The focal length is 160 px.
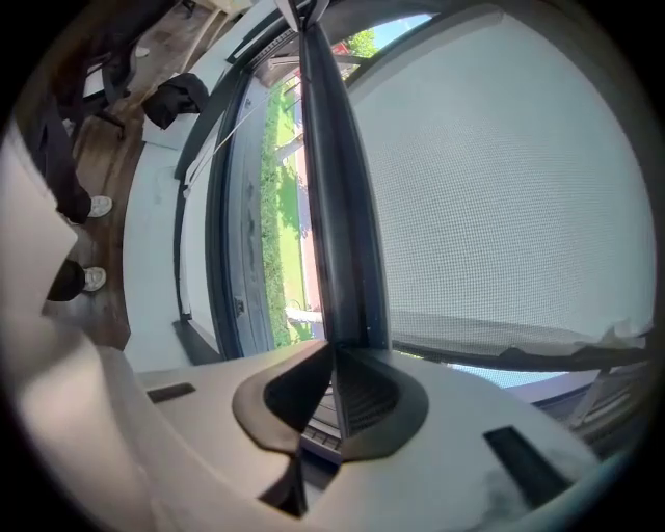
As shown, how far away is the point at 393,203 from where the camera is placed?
333 millimetres

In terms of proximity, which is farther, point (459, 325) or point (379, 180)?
point (379, 180)

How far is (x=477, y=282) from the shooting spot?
216mm

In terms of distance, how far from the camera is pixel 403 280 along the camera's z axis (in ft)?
1.076

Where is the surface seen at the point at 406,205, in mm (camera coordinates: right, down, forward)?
(158, -124, 310)

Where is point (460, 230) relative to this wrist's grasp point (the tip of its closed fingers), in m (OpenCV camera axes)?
(0.236, -0.112, 0.128)

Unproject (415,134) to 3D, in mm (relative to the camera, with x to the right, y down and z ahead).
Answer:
(181, -284, 267)

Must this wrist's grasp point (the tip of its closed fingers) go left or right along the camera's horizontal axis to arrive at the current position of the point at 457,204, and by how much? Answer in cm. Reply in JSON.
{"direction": "right", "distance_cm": 23.3}

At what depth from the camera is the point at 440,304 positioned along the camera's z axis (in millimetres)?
267

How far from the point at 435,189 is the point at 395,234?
0.126 metres

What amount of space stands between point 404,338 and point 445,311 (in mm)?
104

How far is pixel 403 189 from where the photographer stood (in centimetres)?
31.1

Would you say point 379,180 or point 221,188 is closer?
point 221,188

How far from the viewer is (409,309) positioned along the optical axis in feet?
1.039

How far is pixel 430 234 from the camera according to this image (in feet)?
0.911

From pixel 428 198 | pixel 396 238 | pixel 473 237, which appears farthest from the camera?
pixel 396 238

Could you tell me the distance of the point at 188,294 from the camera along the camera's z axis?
0.680m

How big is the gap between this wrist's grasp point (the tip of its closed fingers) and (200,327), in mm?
817

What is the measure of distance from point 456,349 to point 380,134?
20.10 inches

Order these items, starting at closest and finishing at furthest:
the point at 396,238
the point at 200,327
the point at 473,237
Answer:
1. the point at 473,237
2. the point at 396,238
3. the point at 200,327

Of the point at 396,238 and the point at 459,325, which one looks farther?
the point at 396,238

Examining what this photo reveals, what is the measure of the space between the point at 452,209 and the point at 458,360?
0.273m

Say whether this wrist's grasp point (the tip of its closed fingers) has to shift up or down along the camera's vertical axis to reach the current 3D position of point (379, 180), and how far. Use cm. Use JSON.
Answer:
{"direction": "up", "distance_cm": 25.6}

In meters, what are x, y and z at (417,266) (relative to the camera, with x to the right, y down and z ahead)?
(0.174, 0.008, 0.303)

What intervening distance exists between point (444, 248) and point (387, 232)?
0.435 ft

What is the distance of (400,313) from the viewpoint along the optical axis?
1.098ft

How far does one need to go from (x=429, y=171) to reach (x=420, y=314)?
0.295 meters
